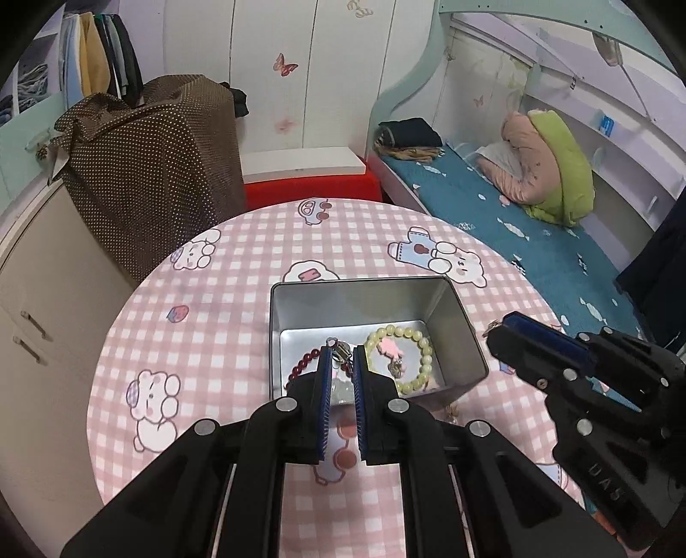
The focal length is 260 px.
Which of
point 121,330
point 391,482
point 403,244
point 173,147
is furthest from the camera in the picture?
point 173,147

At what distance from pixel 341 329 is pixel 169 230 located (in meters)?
0.70

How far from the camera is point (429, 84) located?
1.17 metres

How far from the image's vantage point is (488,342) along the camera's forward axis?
0.12m

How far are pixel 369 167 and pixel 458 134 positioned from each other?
70.4cm

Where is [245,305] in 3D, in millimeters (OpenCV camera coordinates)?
(-101, 18, 258)

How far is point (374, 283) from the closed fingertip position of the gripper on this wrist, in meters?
0.09

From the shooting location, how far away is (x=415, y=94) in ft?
3.97

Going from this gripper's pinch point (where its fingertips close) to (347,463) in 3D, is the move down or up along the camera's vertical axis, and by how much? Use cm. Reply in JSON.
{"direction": "down", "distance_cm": 10.0}

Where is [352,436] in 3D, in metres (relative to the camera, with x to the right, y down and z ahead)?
(0.006, 0.117, 0.186)

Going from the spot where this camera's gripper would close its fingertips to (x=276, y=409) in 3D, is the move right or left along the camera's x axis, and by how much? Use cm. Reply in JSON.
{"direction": "left", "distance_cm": 2.1}

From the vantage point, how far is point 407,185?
1.11m

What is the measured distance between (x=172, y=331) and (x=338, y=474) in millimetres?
206

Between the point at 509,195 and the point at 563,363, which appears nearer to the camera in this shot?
the point at 563,363

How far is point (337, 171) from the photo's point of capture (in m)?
1.22

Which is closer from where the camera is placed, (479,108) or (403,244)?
(403,244)

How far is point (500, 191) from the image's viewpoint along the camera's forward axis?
1203 millimetres

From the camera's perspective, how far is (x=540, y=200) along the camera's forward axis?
3.373 ft

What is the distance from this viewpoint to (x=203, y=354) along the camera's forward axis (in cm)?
21.8

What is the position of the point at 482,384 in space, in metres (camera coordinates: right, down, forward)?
(0.134, 0.094, 0.222)

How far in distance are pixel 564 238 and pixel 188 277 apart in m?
1.54

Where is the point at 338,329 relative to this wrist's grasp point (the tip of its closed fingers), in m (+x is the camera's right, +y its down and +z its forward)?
(-0.006, 0.005, 0.118)

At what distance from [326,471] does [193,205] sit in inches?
28.96

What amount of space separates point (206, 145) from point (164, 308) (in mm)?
632

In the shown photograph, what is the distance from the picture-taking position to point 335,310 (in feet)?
0.74

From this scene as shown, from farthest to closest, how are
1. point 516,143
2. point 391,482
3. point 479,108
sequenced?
point 479,108
point 516,143
point 391,482

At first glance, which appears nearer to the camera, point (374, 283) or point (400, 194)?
point (374, 283)
